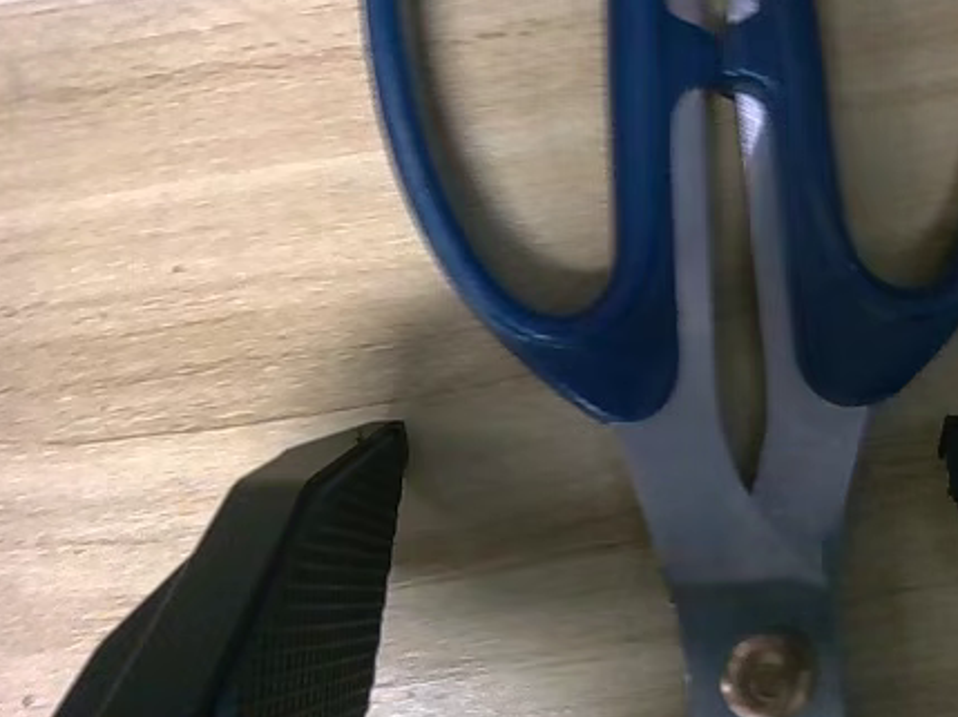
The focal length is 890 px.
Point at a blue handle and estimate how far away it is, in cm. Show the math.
Position in the image: (610, 356)
Edge pixels: (382, 122), (668, 122)
Apparent span = 668 - 382 = 286 px
True span ≈ 3.3 cm
Depth = focal length · true span / apparent span = 890 · 3.3 / 286 = 10.3 cm
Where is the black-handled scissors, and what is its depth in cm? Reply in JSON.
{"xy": [749, 557], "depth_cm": 9.7}
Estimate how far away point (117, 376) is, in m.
0.11
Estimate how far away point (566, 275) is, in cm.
10.4
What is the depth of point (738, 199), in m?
0.10
